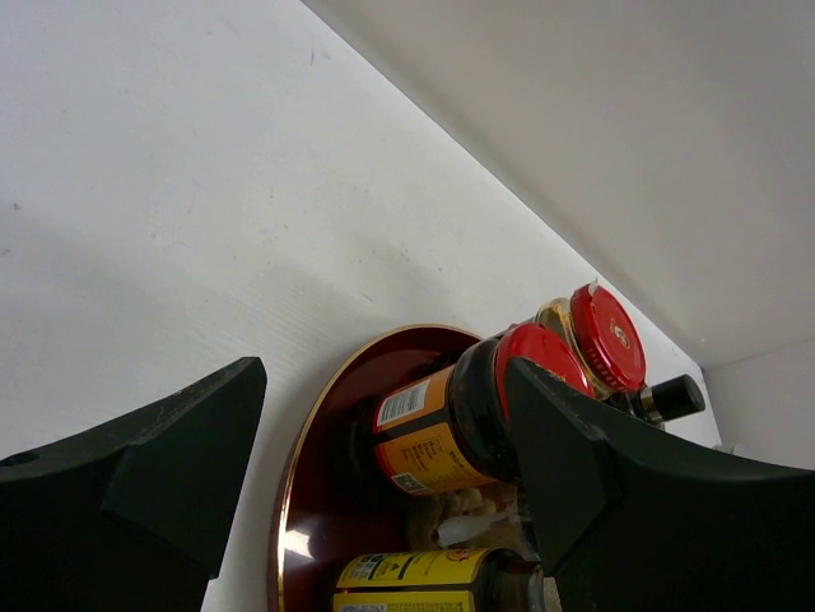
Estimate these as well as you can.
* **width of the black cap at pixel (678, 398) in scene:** 0.03 metres
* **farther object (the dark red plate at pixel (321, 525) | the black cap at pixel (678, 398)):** the black cap
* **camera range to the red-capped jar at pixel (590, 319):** 0.27 metres
